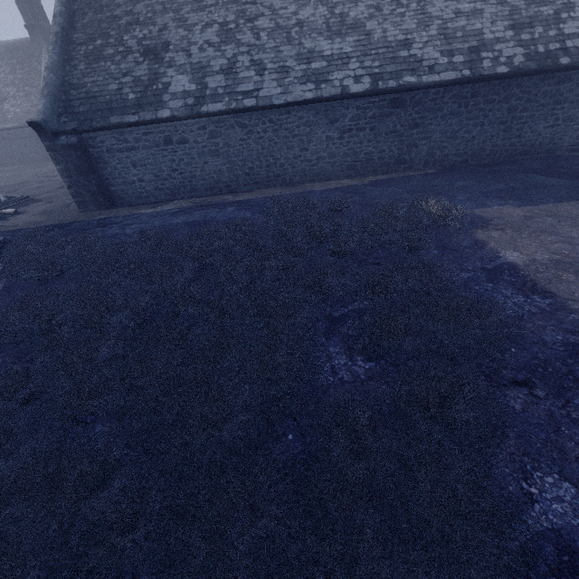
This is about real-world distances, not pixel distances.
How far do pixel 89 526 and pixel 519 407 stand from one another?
470cm

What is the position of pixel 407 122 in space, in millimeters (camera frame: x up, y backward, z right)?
(6081, -10547, 4301)

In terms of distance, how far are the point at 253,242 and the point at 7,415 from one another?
17.3 ft

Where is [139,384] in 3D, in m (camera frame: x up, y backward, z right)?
(-1.25, -3.83, -1.98)

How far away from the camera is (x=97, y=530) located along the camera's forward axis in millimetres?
2711

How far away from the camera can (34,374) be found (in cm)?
441

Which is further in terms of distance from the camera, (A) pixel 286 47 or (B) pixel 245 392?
(A) pixel 286 47

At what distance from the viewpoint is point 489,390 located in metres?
3.43

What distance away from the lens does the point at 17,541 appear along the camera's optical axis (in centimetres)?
266

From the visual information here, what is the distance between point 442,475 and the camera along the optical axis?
269 cm

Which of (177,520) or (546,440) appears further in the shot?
(546,440)

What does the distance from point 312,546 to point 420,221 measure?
6.91 metres

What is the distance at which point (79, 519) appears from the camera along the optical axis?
269 centimetres

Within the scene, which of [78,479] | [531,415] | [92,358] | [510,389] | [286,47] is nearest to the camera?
[78,479]

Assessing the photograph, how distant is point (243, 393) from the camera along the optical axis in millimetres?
3553

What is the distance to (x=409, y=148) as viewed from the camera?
36.3 feet

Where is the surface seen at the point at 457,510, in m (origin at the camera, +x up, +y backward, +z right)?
(-1.88, -2.46, 1.42)

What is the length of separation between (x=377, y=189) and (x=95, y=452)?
10276 mm

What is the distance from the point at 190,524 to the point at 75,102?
1374cm

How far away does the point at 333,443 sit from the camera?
3.17m

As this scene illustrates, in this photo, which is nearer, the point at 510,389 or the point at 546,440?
the point at 546,440

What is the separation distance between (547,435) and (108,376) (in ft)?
17.6

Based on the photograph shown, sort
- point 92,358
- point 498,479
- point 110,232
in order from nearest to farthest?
point 498,479 → point 92,358 → point 110,232
